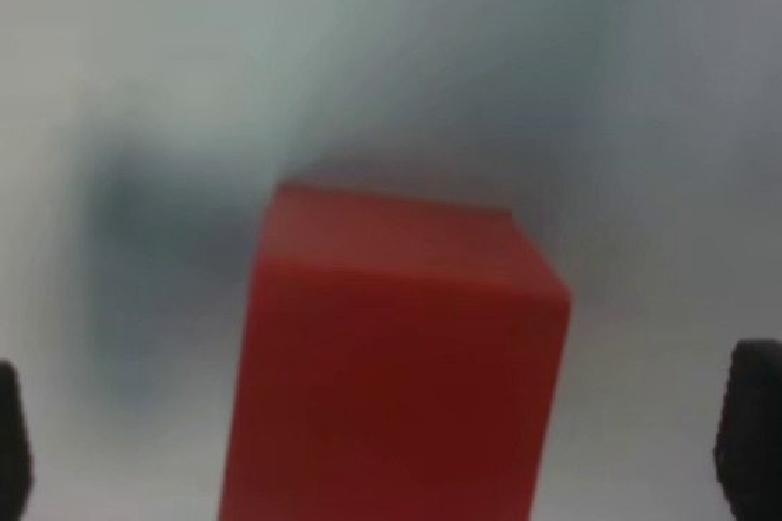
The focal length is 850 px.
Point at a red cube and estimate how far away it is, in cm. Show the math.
Position in the image: (406, 327)
Endpoints: (243, 350), (553, 389)
Span in the image = sqrt((553 - 243)^2 + (389 - 350)^2) = 312 px
Physical span: about 3.7 cm
Distance = focal length * physical span / span in the image = 850 * 3.7 / 312 = 10.1 cm
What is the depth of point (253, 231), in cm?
14.3
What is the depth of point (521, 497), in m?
0.11
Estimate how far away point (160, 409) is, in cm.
14.9
